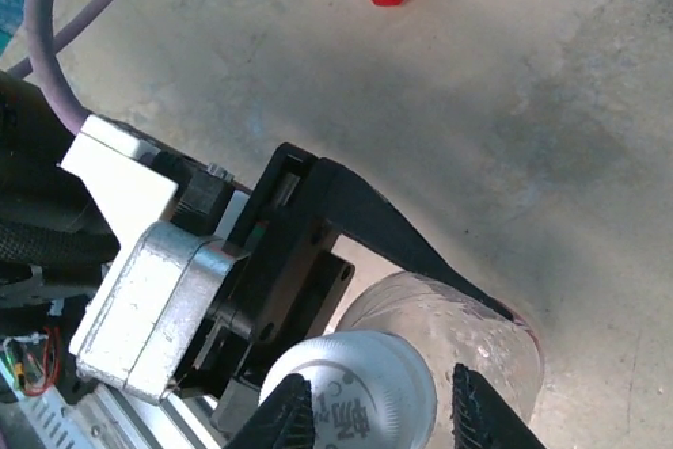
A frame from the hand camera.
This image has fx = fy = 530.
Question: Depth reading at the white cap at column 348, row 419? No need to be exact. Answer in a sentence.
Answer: I'd estimate 10 cm.

